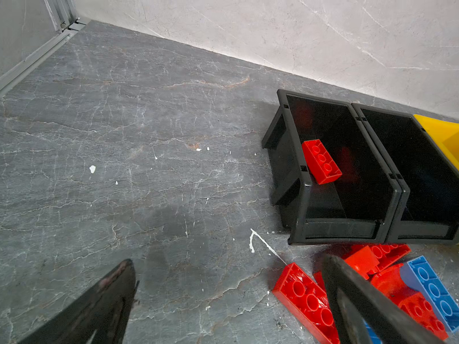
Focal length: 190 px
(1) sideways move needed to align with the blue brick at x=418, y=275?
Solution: 22 cm right
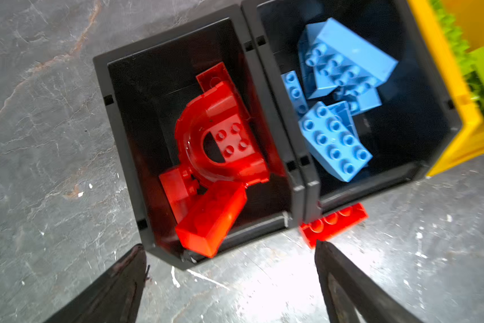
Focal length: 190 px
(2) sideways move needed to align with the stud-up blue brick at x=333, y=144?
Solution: 9 cm right
